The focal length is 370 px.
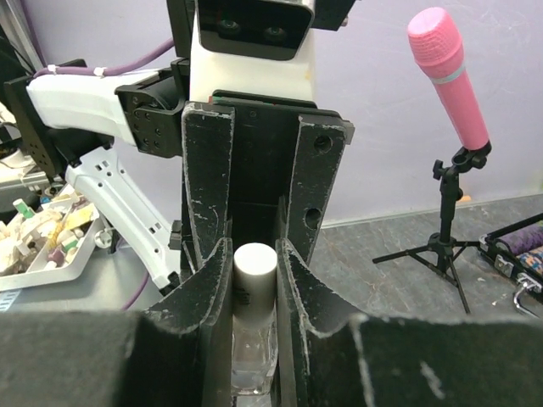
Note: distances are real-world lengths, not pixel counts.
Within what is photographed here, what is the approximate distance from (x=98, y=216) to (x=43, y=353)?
0.863 m

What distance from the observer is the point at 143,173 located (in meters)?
0.750

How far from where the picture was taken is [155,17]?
23.23 inches

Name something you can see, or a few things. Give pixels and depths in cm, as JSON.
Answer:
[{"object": "cap", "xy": [255, 267], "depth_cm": 12.2}]

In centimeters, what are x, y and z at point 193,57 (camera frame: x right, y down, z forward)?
(-3.5, -6.6, 16.5)

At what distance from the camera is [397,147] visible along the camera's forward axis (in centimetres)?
73.8

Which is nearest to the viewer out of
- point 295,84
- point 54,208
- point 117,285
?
point 295,84

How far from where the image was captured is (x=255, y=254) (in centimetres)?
12.6

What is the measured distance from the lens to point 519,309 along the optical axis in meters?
0.514

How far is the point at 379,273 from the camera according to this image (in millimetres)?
618

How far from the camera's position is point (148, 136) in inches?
11.55

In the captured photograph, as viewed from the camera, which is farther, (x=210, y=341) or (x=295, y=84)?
(x=295, y=84)

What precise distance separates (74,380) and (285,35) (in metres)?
0.141

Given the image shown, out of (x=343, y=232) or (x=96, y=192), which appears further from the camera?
(x=343, y=232)

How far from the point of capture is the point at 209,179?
0.509 ft

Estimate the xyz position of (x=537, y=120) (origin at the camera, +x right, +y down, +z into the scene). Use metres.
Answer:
(0.510, -0.159, 0.714)

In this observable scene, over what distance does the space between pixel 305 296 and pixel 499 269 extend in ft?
1.934

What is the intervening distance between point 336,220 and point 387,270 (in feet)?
0.555
